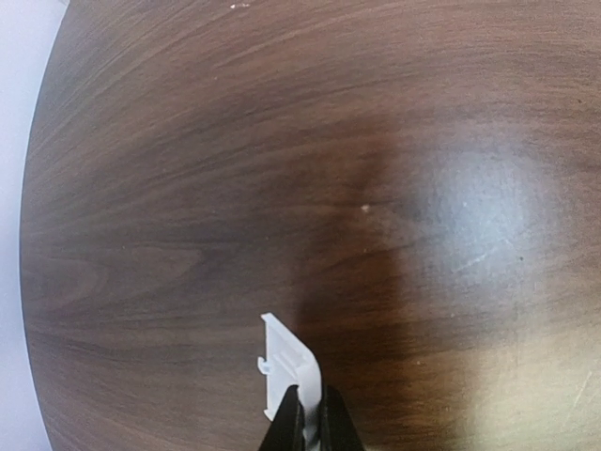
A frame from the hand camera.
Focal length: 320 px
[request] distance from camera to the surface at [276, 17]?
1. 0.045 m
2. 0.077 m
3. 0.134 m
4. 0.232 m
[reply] 3. 0.134 m
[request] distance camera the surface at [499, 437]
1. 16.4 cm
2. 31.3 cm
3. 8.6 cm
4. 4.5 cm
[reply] 3. 8.6 cm
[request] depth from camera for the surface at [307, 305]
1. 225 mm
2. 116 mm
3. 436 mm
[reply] 2. 116 mm
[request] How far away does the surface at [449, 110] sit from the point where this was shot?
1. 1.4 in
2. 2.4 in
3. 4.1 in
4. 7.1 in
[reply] 3. 4.1 in
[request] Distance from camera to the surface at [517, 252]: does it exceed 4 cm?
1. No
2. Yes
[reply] 2. Yes
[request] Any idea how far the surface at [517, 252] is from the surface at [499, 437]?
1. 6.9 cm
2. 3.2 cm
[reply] 1. 6.9 cm
